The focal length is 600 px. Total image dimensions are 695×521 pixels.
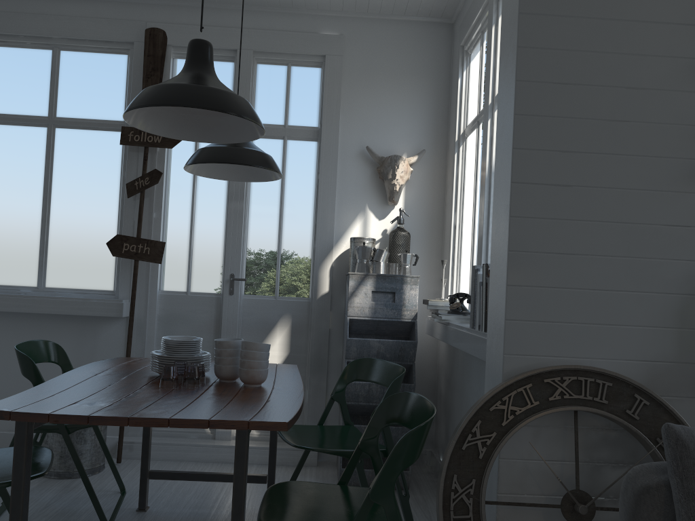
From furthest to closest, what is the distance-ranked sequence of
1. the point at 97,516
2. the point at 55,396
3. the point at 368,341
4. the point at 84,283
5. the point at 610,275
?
the point at 84,283, the point at 368,341, the point at 97,516, the point at 610,275, the point at 55,396

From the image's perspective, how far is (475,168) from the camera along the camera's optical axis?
4.18 m

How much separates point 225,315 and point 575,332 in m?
3.00

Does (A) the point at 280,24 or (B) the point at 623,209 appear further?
(A) the point at 280,24

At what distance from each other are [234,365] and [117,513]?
143 cm

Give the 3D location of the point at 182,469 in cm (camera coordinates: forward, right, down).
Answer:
(447, -123, 147)

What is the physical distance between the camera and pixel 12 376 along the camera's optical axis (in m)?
4.79

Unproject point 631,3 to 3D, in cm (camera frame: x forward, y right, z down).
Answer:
(264, 124, -117)

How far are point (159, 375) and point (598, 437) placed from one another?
2.08 metres

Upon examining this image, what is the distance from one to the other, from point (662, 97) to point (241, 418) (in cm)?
223

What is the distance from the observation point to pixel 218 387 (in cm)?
278

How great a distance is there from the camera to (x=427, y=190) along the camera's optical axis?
4.96 m

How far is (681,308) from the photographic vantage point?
261 cm

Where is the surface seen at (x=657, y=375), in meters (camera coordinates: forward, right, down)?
(2.60, 1.34, 0.45)

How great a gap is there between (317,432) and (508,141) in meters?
1.92

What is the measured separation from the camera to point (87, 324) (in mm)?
4828

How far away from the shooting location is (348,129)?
4942 mm

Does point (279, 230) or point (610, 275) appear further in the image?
point (279, 230)

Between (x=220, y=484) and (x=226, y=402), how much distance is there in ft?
6.59

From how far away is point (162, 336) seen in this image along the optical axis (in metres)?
4.89

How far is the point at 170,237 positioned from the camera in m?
4.93

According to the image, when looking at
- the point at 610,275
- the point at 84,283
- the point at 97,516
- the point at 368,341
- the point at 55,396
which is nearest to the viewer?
the point at 55,396

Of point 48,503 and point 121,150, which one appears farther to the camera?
point 121,150
